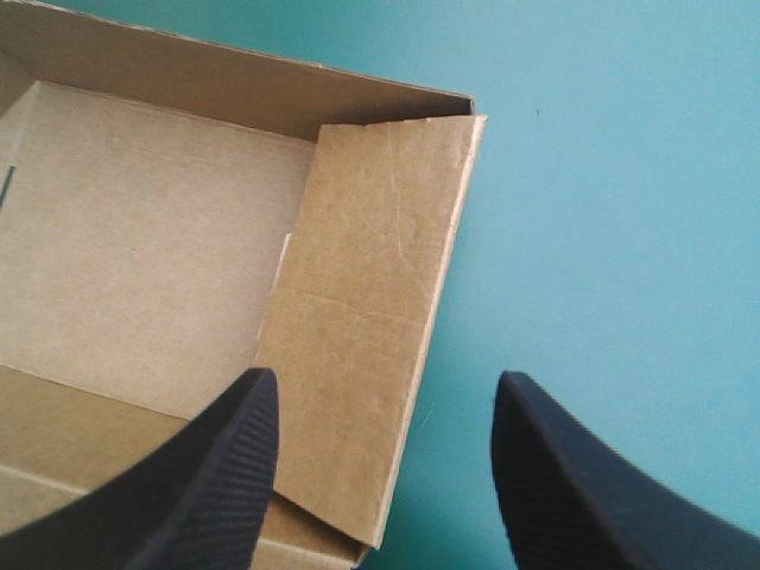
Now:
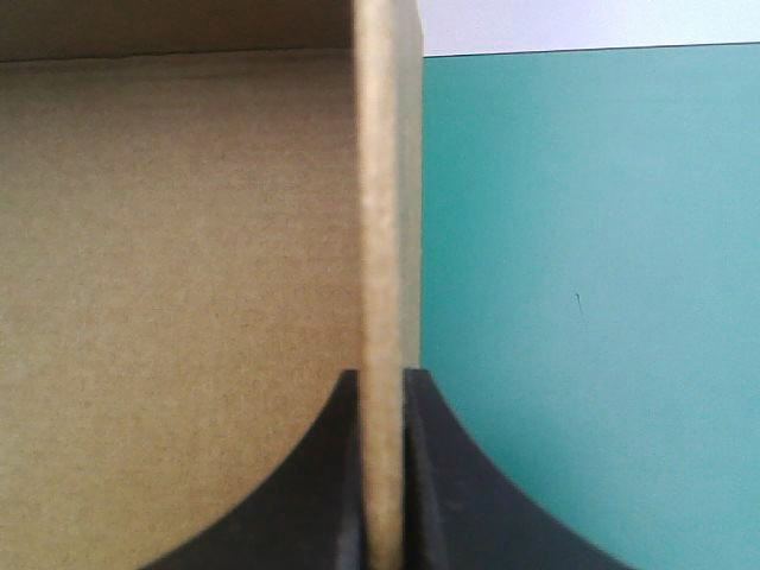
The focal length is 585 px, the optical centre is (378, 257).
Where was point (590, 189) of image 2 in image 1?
out of view
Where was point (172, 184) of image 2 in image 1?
out of view
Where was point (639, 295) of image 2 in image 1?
[598, 117]
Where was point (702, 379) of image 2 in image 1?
[646, 208]
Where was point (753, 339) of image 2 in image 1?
[699, 171]
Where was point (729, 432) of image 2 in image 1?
[662, 260]
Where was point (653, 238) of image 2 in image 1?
[622, 54]
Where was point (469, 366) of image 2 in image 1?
hidden
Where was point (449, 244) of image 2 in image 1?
[398, 38]
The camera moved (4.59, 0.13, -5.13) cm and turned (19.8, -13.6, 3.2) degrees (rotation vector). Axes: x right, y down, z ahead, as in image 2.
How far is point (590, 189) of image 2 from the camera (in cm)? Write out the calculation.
In image 1: out of view, so can't triangulate
Depth ≈ 41.5 cm
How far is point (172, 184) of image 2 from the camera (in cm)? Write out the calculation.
In image 1: out of view, so can't triangulate
Depth ≈ 18.6 cm
